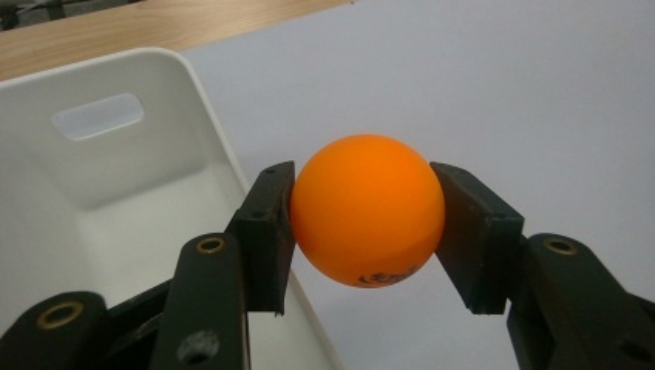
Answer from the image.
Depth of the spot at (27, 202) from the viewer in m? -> Around 0.167 metres.
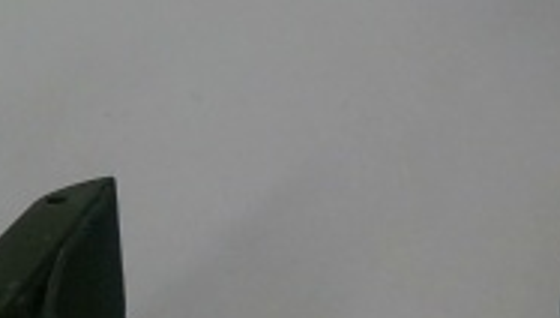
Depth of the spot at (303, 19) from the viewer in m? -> Around 0.249 metres.
